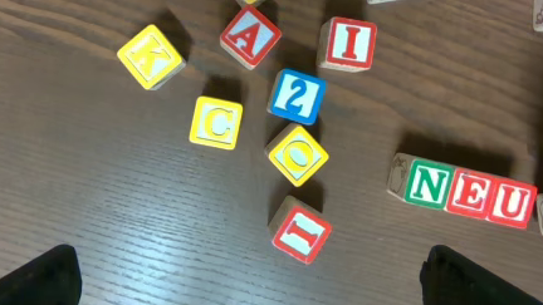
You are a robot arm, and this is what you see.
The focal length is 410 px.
Operator: would 40 centimetres of forward travel leave the gripper short of the blue-lettered cube located at (x=299, y=88)
Answer yes or no.
Robot: no
Operator: Is the yellow block located at (x=218, y=113) less than 41 centimetres from the gripper's fingertips? Answer yes or no.
Robot: yes
Operator: Is the target, the blue-lettered cube located at (x=299, y=88), left or right of where the fingers are?
Robot: right
